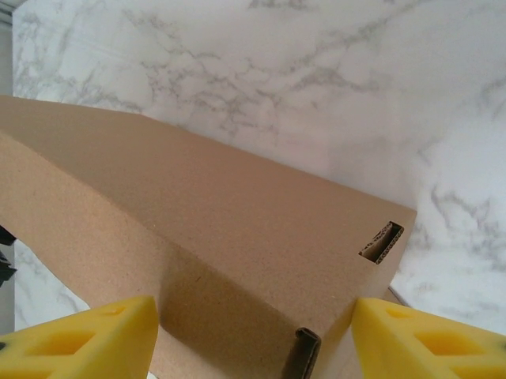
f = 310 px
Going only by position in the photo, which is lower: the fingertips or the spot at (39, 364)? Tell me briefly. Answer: In the photo, the spot at (39, 364) appears lower than the fingertips.
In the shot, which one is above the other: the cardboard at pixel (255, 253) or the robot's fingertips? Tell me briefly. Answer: The cardboard at pixel (255, 253) appears above the robot's fingertips in the shot.
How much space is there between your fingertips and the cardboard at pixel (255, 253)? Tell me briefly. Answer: The cardboard at pixel (255, 253) is located 0.017 metres from the end effector's fingertips.
